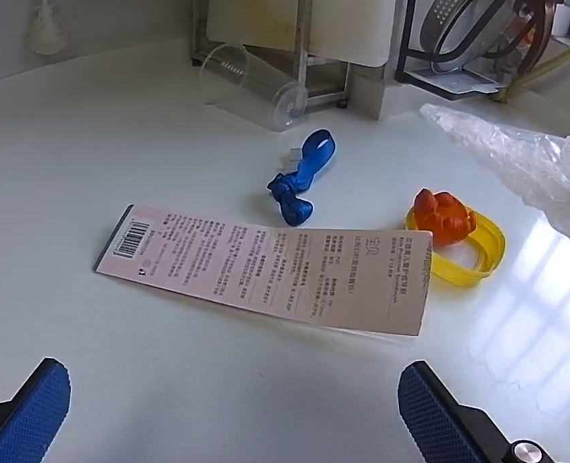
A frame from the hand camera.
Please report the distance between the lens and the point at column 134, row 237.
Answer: Somewhere near 24.0 centimetres.
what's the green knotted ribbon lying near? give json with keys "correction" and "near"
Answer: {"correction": "the knotted ribbon is blue, not green", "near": "the pink printed box"}
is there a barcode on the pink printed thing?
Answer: yes, there's a barcode at its left end.
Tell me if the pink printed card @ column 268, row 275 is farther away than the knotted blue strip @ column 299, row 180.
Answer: no
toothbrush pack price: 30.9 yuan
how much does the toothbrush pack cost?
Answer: it costs 30.9 yuan.
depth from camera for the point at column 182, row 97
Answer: 43.9 centimetres, roughly.
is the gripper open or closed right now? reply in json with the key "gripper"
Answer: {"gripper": "open"}
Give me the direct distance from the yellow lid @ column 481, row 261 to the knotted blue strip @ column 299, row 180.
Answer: I'd say 14.4 centimetres.
